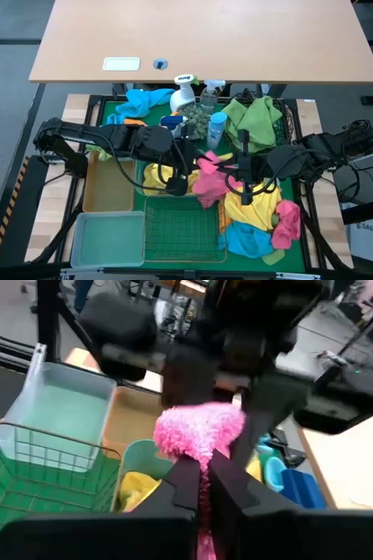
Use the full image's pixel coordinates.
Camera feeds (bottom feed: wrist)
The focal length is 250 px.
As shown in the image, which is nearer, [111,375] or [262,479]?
[111,375]

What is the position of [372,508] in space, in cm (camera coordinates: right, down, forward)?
(53.1, 25.4, 75.2)

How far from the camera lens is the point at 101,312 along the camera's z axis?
143 millimetres

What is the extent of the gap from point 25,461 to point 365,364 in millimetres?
4067

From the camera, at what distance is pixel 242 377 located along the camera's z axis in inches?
6.38

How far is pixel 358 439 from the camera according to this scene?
101.3cm

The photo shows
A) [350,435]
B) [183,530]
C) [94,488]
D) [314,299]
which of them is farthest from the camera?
[350,435]

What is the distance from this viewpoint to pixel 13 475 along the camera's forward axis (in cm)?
45.8

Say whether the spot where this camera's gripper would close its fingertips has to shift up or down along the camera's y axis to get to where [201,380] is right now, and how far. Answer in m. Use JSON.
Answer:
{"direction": "up", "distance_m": 0.042}

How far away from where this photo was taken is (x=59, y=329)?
1.855 feet

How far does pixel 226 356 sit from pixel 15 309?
2603 millimetres

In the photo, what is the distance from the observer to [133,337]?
0.478 feet

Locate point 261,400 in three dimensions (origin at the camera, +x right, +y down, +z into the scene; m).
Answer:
(0.042, -0.011, 0.146)

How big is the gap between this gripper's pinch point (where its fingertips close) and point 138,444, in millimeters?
380

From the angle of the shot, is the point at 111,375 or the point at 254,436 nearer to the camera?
the point at 254,436

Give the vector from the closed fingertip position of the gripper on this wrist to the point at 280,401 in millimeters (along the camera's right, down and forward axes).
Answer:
(49, -29, 38)

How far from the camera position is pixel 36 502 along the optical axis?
17.41 inches

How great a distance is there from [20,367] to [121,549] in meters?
0.753

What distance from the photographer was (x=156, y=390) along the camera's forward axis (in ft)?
2.558

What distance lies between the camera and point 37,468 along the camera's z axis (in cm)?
48.5

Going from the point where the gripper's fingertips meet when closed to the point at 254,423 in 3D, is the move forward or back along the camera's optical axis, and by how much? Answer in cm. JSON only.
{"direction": "forward", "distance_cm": 3.8}

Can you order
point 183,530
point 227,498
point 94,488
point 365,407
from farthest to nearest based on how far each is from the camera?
point 94,488
point 365,407
point 227,498
point 183,530

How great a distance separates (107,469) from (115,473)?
0.87 inches

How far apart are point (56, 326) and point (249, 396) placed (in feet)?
1.824

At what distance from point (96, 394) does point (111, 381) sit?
58mm

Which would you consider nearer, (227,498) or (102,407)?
(227,498)

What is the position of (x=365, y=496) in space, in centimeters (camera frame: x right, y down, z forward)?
(53.2, 22.9, 78.1)
